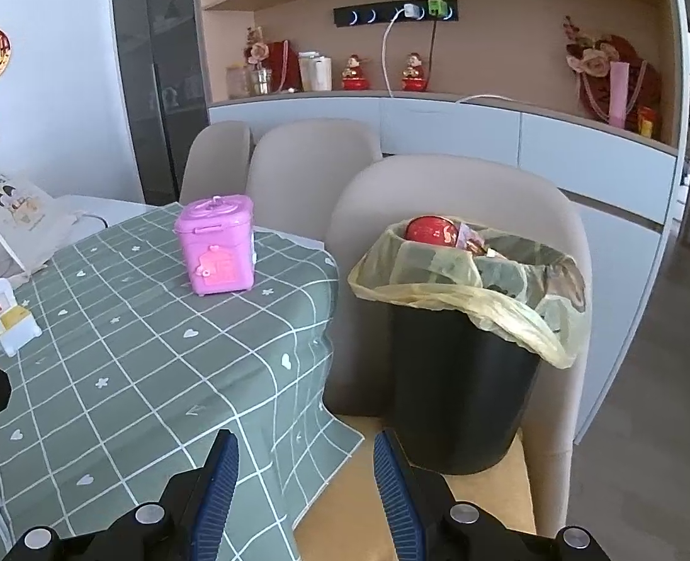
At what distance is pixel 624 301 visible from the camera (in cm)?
85.5

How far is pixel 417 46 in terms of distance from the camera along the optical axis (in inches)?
46.65

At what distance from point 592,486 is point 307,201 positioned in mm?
1255

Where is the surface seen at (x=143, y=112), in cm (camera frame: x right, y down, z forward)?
(-106.3, -97.8, 180.5)

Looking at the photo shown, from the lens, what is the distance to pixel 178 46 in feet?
4.798

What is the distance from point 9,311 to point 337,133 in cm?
91.2

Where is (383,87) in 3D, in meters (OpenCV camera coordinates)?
(0.156, -0.731, 1.333)

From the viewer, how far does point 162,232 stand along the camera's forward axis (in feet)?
2.020

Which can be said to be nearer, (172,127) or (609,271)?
(609,271)

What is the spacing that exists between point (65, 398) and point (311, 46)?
5.209 feet

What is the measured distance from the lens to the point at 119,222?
709 mm

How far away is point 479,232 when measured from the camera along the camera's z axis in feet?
1.677

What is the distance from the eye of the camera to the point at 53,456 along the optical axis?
213mm

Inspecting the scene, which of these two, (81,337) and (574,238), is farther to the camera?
(574,238)

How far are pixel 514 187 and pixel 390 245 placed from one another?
0.744ft

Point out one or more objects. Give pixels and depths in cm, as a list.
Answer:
- black trash bin (456, 386): 38.1 cm
- green checked tablecloth (128, 374): 30.1 cm
- pink toy box (218, 248): 38.4 cm

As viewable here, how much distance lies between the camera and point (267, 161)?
1.082m

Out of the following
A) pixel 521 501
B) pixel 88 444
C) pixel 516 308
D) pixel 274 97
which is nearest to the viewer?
pixel 88 444
